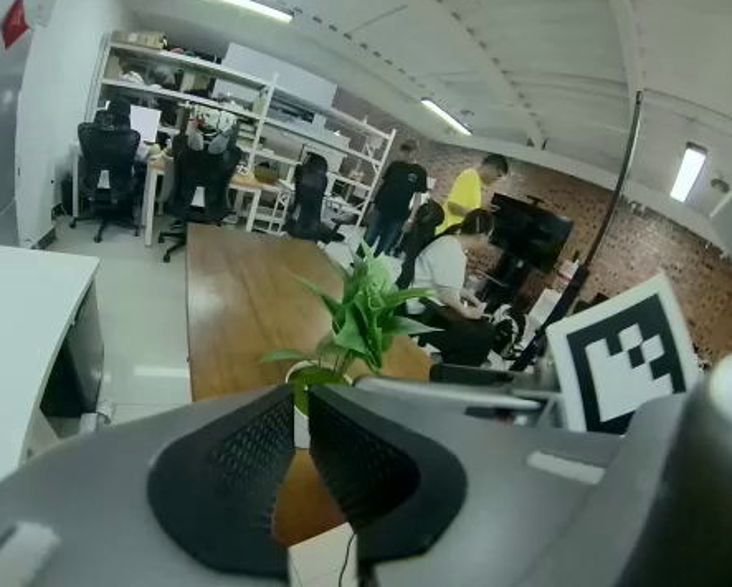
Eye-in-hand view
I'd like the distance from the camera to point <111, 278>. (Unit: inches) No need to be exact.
43 inches
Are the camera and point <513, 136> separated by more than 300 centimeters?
yes
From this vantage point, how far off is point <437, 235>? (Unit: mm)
1615 millimeters
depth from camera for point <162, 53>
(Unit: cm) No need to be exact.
130 centimeters
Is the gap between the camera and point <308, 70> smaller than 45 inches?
no
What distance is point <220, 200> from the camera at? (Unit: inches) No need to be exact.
64 inches
